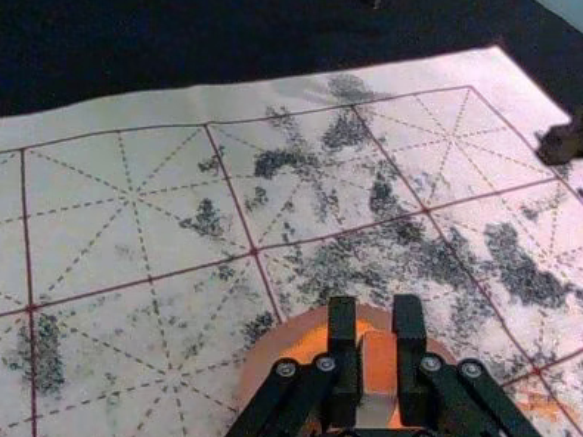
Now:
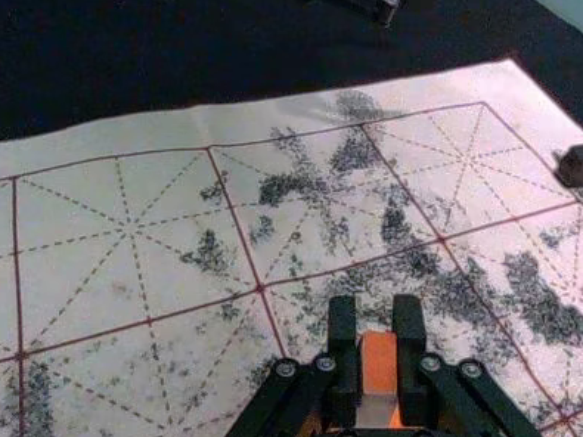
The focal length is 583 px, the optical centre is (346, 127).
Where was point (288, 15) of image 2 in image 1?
[283, 2]
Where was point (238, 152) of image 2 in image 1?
[234, 129]
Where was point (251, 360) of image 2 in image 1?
[245, 315]
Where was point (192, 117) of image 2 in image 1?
[191, 96]
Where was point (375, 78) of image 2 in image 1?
[366, 63]
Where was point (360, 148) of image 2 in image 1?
[351, 127]
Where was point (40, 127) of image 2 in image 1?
[46, 104]
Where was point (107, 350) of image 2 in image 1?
[111, 304]
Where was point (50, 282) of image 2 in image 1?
[58, 244]
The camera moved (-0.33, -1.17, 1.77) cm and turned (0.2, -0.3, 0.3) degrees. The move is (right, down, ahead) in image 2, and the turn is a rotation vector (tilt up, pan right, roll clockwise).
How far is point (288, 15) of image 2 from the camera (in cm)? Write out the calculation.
In image 1: (283, 2)
Lens distortion: small
With the camera's turn undone = (283, 2) rotated by (-0.2, 0.3, -0.3) degrees = (285, 5)
Shift in y = 5 - 15 = -10 px
Pixels from centre = 5 - 127 = -122 px
Depth = (focal length · move down - pixels from centre · move ahead) / shift = (583 · (-1.17) - (-122) · 1.77) / (-10) = (-682.11 - (-215.94)) / (-10) = -466.17 / (-10) = 46.6 cm
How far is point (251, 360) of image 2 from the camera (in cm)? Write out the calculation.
In image 1: (245, 315)
Lens distortion: small
With the camera's turn undone = (245, 315) rotated by (-0.2, 0.3, -0.3) degrees = (249, 318)
Shift in y = 318 - 360 = -42 px
Pixels from centre = 318 - 127 = 191 px
Depth = (focal length · move down - pixels from centre · move ahead) / shift = (583 · (-1.17) - 191 · 1.77) / (-42) = (-682.11 - 338.07) / (-42) = -1020.18 / (-42) = 24.3 cm
